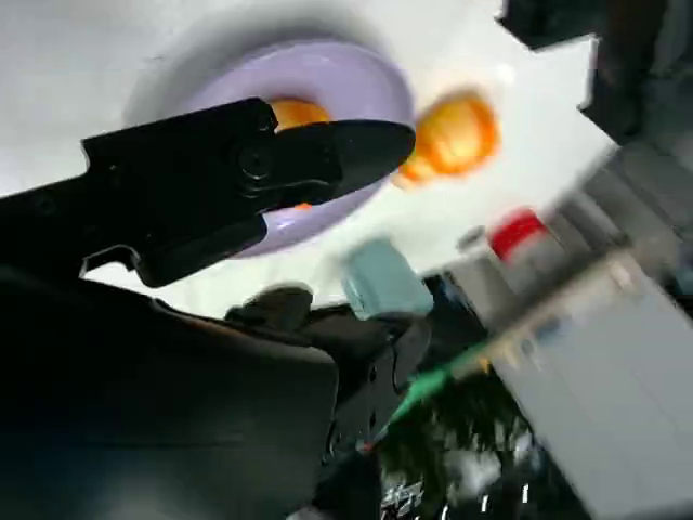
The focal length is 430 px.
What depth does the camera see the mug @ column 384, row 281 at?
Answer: around 48.4 centimeters
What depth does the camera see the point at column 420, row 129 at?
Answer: around 35.0 centimeters
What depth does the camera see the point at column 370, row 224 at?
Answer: around 46.7 centimeters
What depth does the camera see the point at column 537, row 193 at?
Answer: around 64.8 centimeters
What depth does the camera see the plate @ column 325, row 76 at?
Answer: around 26.0 centimeters
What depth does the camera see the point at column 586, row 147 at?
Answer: around 59.0 centimeters
